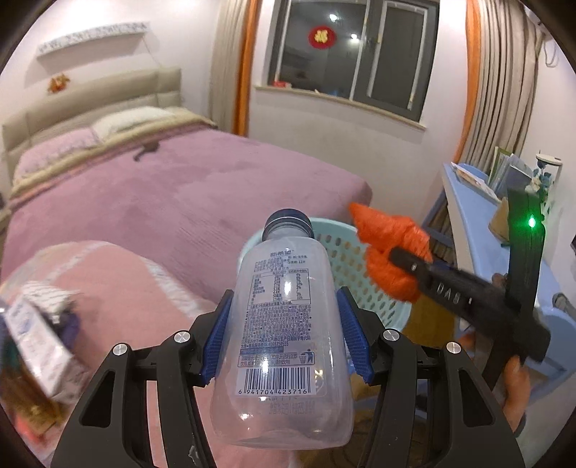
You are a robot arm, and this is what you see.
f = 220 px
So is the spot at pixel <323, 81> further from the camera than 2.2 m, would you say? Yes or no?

No

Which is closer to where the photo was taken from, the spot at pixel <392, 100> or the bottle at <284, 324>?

The bottle at <284, 324>

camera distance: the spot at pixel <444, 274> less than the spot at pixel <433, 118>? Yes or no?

Yes

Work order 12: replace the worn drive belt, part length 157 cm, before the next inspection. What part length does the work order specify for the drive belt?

157 cm

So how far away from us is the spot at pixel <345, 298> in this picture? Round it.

Roughly 0.10 m

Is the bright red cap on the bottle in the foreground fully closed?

The cap is closed, but it is dark blue, not red.

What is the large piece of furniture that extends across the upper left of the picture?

A bed

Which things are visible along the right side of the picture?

A blue desk with items on it, a striped curtain, a crumpled orange item and a black gripper are visible.

